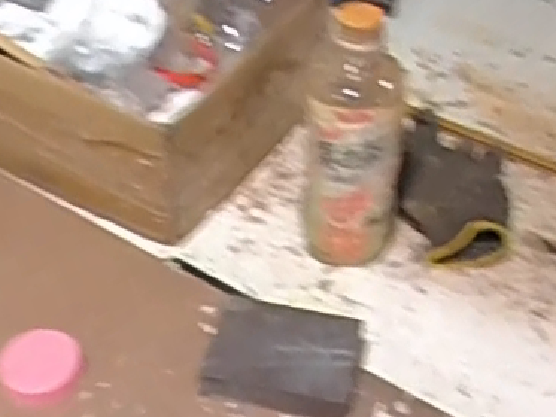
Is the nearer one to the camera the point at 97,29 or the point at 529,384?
the point at 529,384

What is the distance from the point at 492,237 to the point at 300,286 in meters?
0.15

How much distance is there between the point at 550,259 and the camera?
66.6 centimetres

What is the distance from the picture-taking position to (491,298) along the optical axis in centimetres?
64.3

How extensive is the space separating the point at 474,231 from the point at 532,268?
60 millimetres

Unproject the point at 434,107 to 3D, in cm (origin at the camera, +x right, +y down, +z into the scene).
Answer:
(15.0, -9.6, 80.8)

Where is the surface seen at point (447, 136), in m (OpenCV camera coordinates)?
(0.157, -0.067, 0.778)

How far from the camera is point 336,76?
57.8 cm

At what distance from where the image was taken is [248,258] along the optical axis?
2.205 feet

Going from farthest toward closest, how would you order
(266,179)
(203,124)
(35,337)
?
(266,179)
(203,124)
(35,337)

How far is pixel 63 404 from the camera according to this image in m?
0.55

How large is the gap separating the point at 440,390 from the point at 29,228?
1.085 ft

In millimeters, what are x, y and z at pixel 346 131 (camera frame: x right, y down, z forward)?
(46, -51, 567)

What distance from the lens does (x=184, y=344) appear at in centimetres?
58.7

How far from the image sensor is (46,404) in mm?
550

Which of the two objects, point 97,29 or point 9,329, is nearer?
point 9,329

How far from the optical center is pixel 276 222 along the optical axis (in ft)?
2.27

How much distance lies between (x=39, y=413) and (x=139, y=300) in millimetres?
111

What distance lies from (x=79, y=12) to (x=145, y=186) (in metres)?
0.15

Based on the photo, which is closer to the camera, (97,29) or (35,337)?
(35,337)

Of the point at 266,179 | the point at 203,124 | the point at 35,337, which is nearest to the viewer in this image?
the point at 35,337

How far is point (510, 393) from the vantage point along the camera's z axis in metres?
0.58

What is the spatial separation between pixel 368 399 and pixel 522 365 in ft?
0.40
